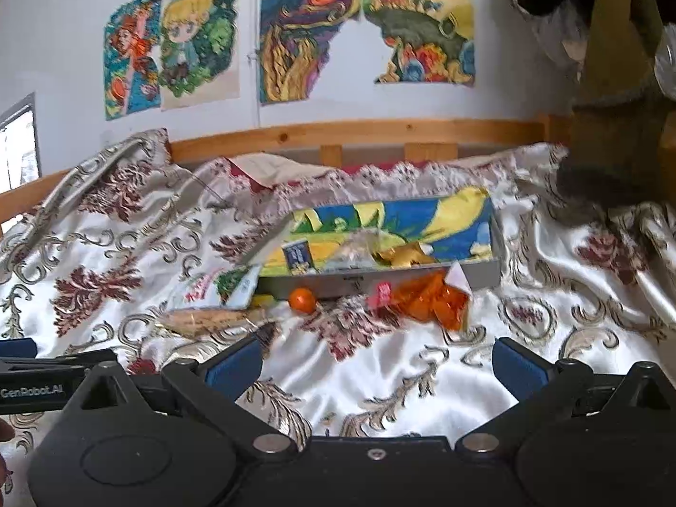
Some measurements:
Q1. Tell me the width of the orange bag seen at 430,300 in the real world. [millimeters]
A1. 55 mm

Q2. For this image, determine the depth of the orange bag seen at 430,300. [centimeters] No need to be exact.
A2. 36 cm

